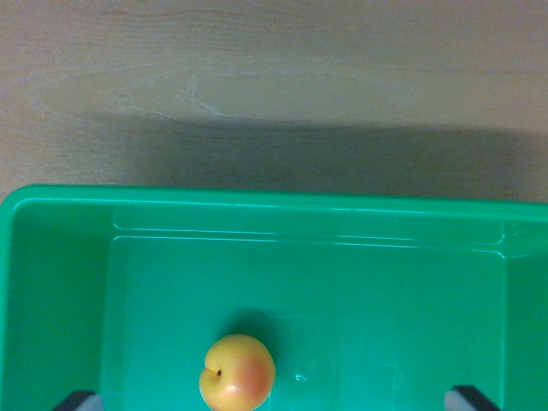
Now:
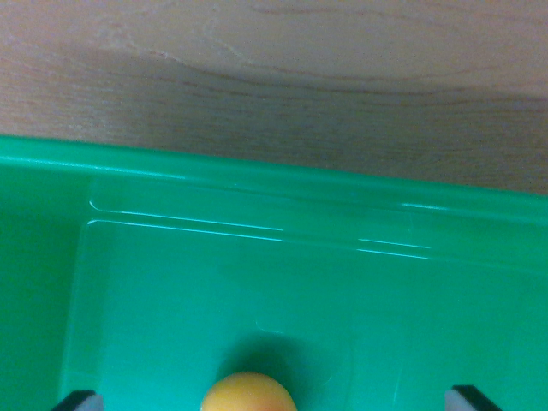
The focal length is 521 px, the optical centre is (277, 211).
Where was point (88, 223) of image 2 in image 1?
[114, 239]
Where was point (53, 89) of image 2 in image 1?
[80, 145]
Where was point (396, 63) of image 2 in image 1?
[325, 108]
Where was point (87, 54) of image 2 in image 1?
[103, 118]
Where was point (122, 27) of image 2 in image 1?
[127, 97]
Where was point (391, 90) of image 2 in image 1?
[323, 127]
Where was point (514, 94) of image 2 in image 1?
[409, 123]
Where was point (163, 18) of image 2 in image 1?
[156, 88]
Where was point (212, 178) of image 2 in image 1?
[200, 202]
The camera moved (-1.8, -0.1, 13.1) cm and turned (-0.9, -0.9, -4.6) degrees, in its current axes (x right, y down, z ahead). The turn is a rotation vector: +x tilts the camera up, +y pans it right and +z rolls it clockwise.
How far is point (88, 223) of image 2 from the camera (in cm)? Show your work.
Same point in image 1: (114, 239)
Lens distortion: small
Corrected for the turn = (114, 239) rotated by (0.9, 0.9, 4.6) degrees = (122, 218)
Shift in x = 122 - 88 = 34 px
Pixels from centre = 122 - 277 = -155 px
Depth = (focal length * move right - pixels from centre * move ahead) / shift = (521 * (-1.8) - (-155) * 13.1) / 34 = (-937.8 - (-2030.5)) / 34 = 1092.7 / 34 = 32.1 cm
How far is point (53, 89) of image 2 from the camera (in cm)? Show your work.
Same point in image 1: (80, 145)
Lens distortion: small
Corrected for the turn = (80, 145) rotated by (0.9, 0.9, 4.6) degrees = (95, 122)
Shift in x = 95 - 53 = 42 px
Pixels from centre = 95 - 277 = -182 px
Depth = (focal length * move right - pixels from centre * move ahead) / shift = (521 * (-1.8) - (-182) * 13.1) / 42 = (-937.8 - (-2384.2)) / 42 = 1446.4 / 42 = 34.4 cm
